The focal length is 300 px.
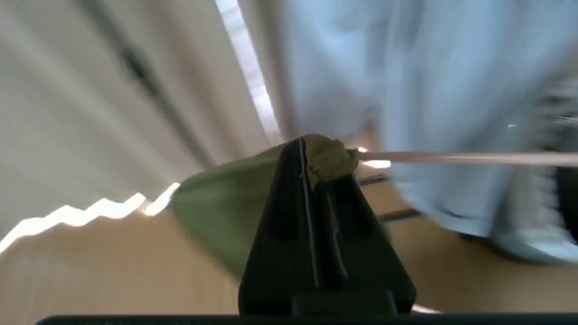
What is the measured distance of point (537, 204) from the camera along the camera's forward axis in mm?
624

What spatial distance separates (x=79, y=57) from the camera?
0.666 meters

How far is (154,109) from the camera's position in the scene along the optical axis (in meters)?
0.883

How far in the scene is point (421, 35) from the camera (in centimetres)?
45.3

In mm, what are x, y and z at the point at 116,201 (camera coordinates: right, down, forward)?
(-741, 184, 1302)

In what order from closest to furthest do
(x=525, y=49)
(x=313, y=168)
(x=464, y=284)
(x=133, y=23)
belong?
(x=313, y=168)
(x=525, y=49)
(x=133, y=23)
(x=464, y=284)

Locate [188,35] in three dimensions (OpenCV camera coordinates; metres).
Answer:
(-0.228, -0.299, 0.707)

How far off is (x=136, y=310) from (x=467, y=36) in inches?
52.76

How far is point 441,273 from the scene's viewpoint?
98.9 centimetres

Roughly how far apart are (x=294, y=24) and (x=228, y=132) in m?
0.505

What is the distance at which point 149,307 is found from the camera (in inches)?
45.25

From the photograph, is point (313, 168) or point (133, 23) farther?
point (133, 23)

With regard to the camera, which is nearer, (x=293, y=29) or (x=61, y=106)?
(x=293, y=29)

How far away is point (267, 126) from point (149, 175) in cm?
57.7

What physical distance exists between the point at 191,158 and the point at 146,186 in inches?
11.17

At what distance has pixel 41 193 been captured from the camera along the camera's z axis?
1173mm

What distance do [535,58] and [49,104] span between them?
1.063m

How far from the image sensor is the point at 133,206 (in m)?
1.374

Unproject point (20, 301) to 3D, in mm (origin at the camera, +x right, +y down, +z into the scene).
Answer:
(-1143, 617, 1280)

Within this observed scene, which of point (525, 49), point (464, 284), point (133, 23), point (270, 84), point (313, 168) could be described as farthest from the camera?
point (464, 284)

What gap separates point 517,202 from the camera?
69.9 cm

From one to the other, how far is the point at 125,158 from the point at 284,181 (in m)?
1.131

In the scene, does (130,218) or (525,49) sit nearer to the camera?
(525,49)
